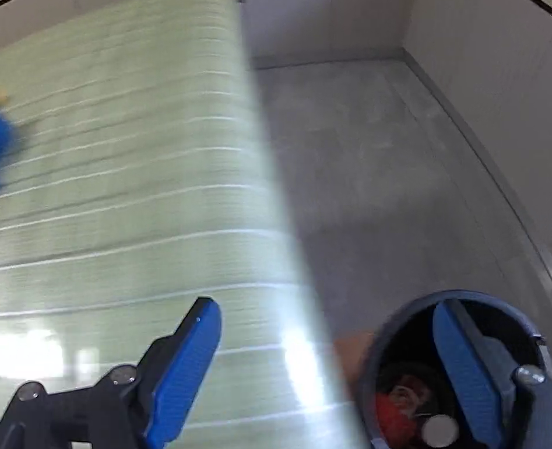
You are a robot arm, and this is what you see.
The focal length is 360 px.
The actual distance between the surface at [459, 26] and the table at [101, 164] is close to 1467 mm.
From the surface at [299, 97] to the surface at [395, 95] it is 463 mm.
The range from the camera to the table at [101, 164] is 255 mm.
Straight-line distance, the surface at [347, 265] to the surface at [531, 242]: 717 mm.
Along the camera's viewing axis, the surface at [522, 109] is 963 mm out.
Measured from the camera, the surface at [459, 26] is 1156 mm away.
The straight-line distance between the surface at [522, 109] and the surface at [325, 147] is 771 mm.
